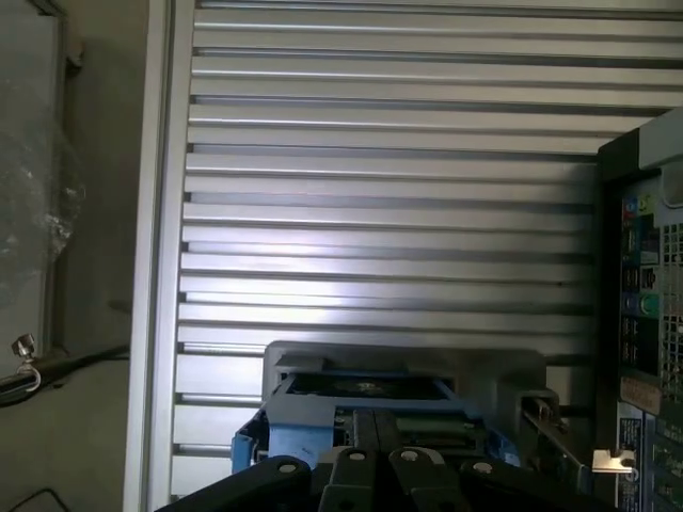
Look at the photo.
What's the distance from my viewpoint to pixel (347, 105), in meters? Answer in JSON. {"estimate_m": 0.335}
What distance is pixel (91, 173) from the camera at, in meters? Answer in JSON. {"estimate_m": 1.189}
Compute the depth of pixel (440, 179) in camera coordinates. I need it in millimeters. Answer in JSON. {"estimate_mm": 330}
